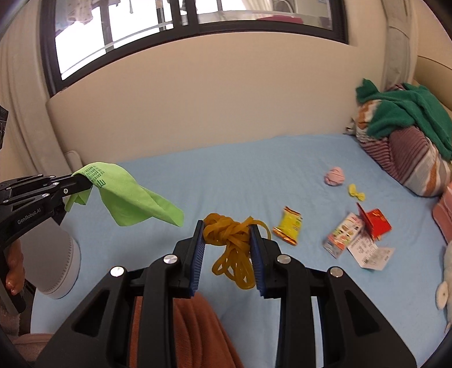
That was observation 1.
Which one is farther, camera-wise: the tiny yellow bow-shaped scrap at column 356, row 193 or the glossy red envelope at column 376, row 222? the tiny yellow bow-shaped scrap
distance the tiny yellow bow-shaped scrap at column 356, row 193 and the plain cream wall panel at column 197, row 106 about 66.5 centimeters
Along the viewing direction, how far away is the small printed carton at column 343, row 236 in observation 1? about 32.8 centimeters
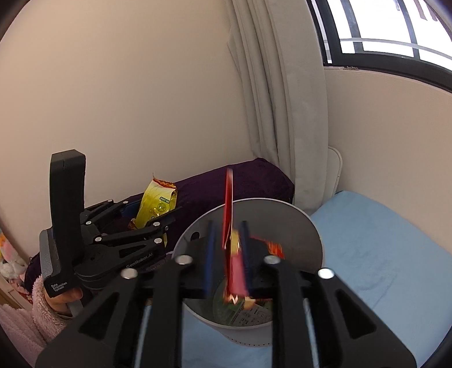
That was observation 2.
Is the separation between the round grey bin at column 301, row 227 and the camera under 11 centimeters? no
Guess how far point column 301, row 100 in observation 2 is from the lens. about 49.7 centimeters
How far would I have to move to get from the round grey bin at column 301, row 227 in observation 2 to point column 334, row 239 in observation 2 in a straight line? about 33.3 centimeters
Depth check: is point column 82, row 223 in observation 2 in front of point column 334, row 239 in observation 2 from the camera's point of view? yes
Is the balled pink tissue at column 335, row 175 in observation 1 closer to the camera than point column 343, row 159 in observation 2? yes
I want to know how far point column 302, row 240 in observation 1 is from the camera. about 38.1 centimeters
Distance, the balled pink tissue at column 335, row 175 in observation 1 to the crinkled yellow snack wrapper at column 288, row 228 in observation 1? about 25.4 centimeters
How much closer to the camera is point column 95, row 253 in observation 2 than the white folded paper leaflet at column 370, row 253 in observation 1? 19.9 centimeters
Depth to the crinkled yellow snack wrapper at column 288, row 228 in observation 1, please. about 38.6 centimeters
